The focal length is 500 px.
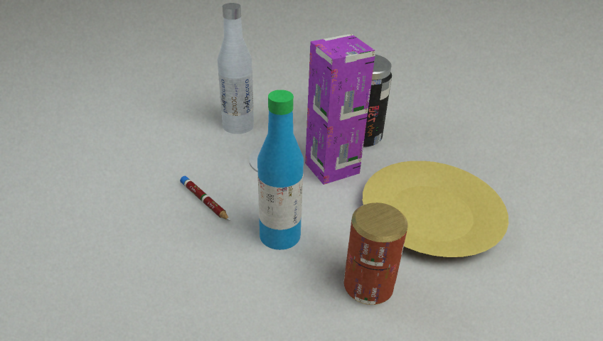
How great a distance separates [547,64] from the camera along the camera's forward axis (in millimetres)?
1215

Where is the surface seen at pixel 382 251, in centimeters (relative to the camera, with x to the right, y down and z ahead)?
(9.3, 9.2, 57.4)

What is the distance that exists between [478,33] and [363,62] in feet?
2.566

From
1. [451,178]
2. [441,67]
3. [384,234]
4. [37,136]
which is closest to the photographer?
[384,234]

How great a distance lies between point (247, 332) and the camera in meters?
0.602

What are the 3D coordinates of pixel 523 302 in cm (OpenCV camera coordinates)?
(28.7, 17.2, 64.9)

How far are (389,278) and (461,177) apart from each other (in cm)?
29.3

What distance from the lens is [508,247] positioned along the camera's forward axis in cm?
72.6

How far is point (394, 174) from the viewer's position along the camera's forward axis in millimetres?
829

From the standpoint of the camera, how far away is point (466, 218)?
2.515ft

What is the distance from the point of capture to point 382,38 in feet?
4.301

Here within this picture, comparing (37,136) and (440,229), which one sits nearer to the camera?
(440,229)

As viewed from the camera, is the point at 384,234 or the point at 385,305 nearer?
the point at 384,234

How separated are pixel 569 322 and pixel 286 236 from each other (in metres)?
0.375

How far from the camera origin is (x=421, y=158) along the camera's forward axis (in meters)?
0.894

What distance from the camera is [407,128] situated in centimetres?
96.8

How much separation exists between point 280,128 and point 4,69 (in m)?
0.830
